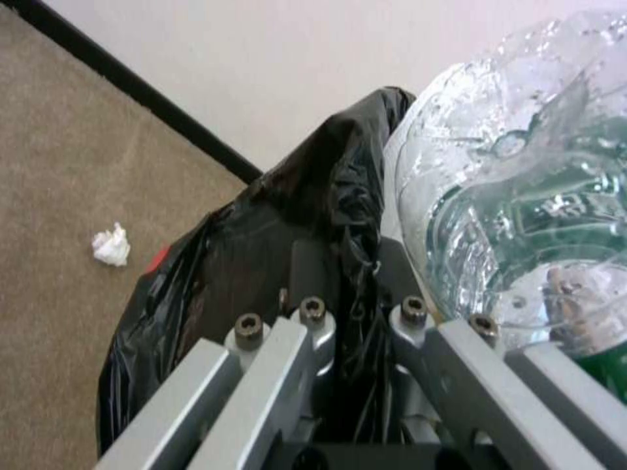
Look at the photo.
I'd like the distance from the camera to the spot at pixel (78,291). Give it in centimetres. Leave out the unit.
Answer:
51.6
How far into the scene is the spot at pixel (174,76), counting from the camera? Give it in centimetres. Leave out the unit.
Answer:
76.6
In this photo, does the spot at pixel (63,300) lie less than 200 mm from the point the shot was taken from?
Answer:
no
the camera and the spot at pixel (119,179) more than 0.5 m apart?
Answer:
yes
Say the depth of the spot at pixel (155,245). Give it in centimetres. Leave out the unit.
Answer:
64.4
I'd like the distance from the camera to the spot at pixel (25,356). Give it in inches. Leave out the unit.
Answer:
17.2
